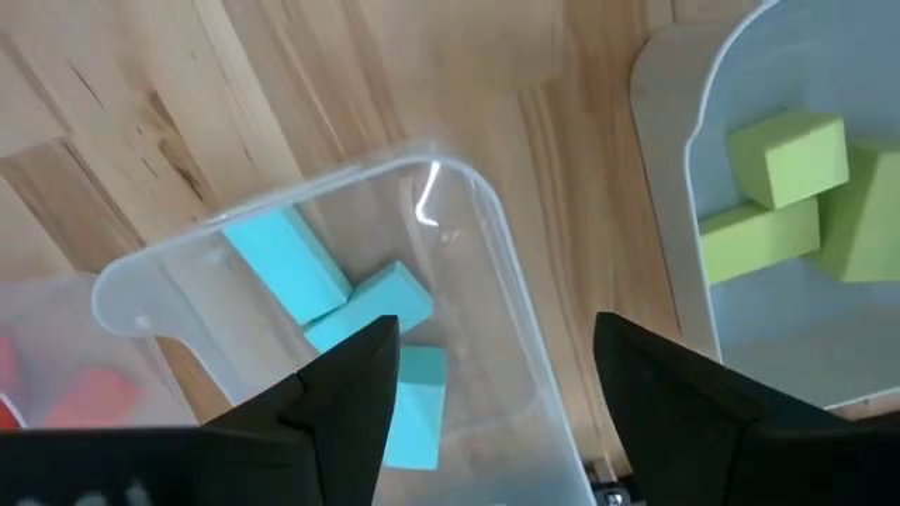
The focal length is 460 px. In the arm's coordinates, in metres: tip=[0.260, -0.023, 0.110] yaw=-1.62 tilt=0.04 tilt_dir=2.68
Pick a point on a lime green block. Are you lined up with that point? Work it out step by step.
Lime green block: at (789, 149)
Going straight down, the gripper lands at: (484, 194)
Gap right in the picture ≈ 0.122 m
Gap up in the picture ≈ 0.029 m
Picture right, in the arm's axes = (cos(yaw), sin(yaw)) = (cos(-1.62), sin(-1.62)) = (-0.049, -0.999)
Picture up, in the arm's axes = (-sin(yaw), cos(yaw)) = (0.999, -0.049)
Move = gap right × picture right + gap up × picture up = 0.122 × (-0.049, -0.999) + 0.029 × (0.999, -0.049) = (0.023, -0.123) m
Target = tip + move = (0.260, -0.023) + (0.023, -0.123) = (0.283, -0.146) m
Distance to move = √(0.023² + (-0.123)²) = 0.125 m
Lined up (within 0.02 m)? 0.125 ≥ 0.02, so no
